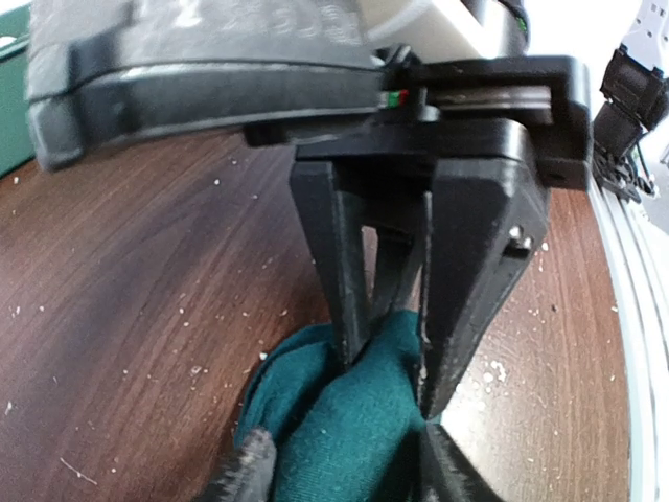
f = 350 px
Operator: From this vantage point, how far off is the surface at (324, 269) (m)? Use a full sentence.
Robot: The depth of the surface at (324, 269) is 0.110 meters.
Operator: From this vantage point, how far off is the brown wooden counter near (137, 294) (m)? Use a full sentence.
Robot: The depth of the brown wooden counter near (137, 294) is 0.138 meters.
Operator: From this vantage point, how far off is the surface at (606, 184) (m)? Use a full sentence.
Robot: The depth of the surface at (606, 184) is 0.299 meters.
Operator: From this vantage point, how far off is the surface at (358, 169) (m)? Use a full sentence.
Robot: The depth of the surface at (358, 169) is 0.105 meters.
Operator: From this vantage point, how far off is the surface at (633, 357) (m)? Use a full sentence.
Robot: The depth of the surface at (633, 357) is 0.168 meters.
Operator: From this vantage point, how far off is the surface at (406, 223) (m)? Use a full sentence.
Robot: The depth of the surface at (406, 223) is 0.127 meters.
